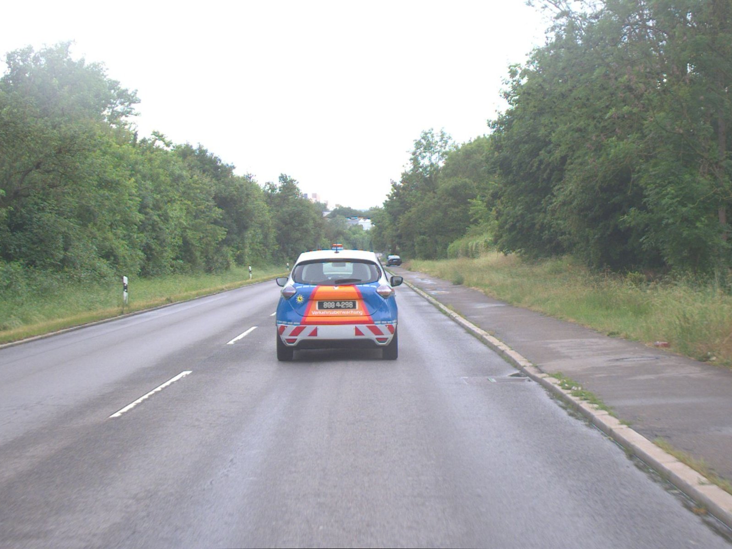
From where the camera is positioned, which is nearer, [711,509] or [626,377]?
[711,509]

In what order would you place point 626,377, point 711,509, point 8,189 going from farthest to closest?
point 8,189, point 626,377, point 711,509

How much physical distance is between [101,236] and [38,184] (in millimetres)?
8253

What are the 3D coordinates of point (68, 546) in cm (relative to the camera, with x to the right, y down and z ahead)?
(-152, 138, 798)

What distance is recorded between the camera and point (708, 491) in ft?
30.8

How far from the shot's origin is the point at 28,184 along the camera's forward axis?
50357mm

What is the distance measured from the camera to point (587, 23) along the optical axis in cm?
4165

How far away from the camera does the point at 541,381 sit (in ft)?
60.5

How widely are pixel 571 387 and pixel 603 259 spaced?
3754cm

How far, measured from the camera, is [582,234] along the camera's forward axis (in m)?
60.9

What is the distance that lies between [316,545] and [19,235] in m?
46.1

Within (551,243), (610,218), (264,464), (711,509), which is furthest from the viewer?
(551,243)

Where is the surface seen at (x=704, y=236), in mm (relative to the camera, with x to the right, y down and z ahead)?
(7717, -869, 35843)

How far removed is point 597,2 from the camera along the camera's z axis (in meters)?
42.0

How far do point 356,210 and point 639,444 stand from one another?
940 centimetres

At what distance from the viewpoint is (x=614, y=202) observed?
5143cm

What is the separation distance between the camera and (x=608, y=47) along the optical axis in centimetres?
4143

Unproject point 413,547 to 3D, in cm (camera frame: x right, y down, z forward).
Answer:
(24, 139, 803)

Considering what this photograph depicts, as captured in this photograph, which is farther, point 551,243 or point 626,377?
point 551,243

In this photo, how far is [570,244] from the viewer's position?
65.0 metres

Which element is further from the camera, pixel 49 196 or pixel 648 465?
pixel 49 196

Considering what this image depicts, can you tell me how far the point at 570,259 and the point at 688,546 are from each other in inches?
2140

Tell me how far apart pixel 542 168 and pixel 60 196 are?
20.8 metres
